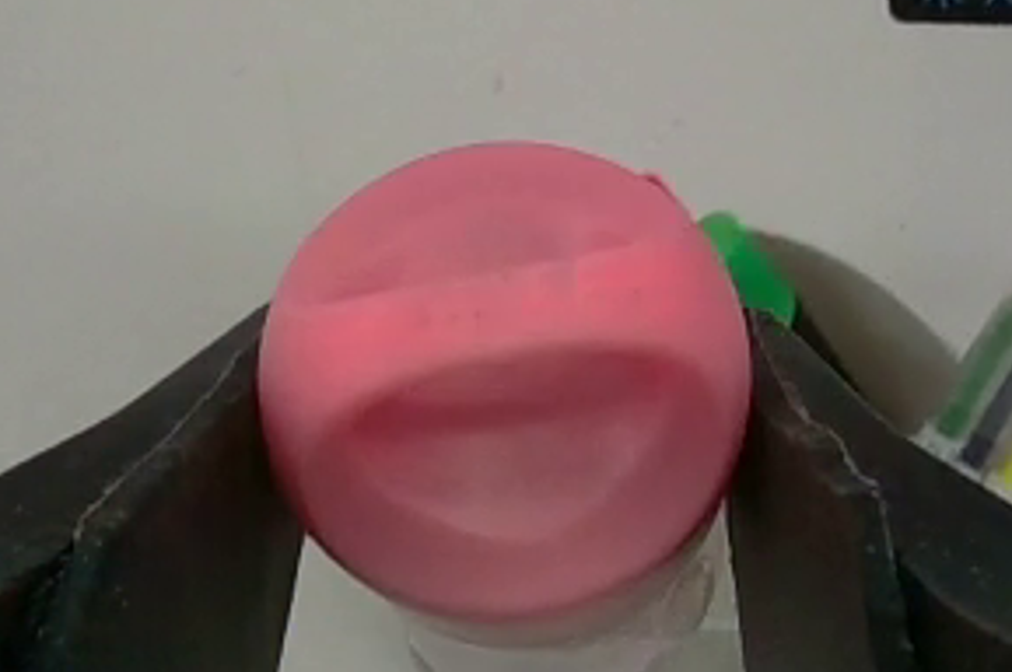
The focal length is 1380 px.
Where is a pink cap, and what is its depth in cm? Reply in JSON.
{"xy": [502, 358], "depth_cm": 11.7}
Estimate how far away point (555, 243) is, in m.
0.124
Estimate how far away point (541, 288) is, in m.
0.120
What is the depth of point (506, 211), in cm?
12.7
